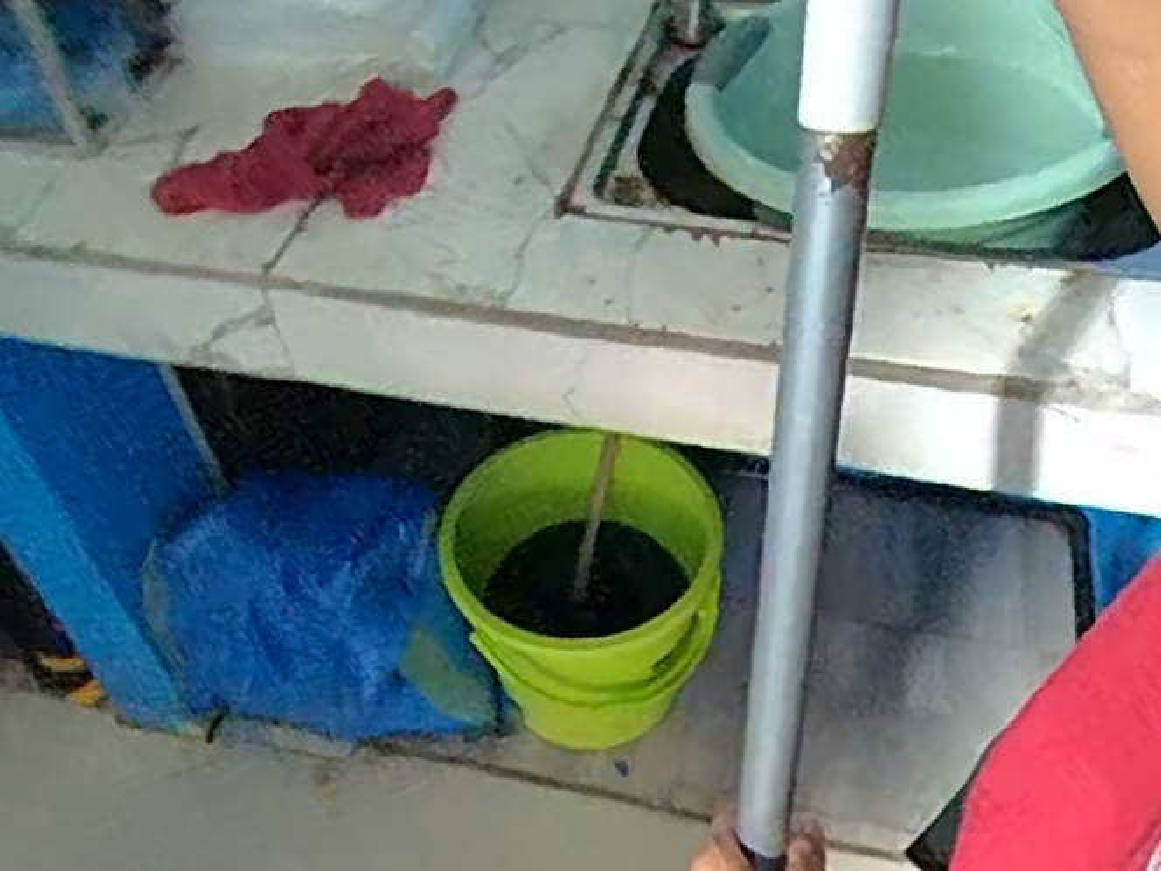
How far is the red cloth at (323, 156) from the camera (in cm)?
88.0
